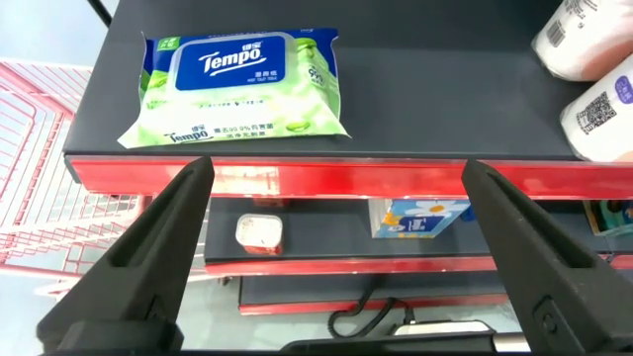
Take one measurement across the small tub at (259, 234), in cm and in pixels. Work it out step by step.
Actual span ≈ 9.6 cm
Edge pixels: (235, 234), (282, 234)
Apparent span = 282 - 235 = 47 px
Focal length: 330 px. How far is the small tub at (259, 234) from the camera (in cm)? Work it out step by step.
Depth = focal length × actual span / apparent span = 330 × 9.6 / 47 = 67.4 cm
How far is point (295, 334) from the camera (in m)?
1.174
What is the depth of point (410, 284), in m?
1.189
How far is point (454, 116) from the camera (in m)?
0.355
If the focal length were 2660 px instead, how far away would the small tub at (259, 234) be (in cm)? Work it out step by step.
Depth = focal length × actual span / apparent span = 2660 × 9.6 / 47 = 543.3 cm
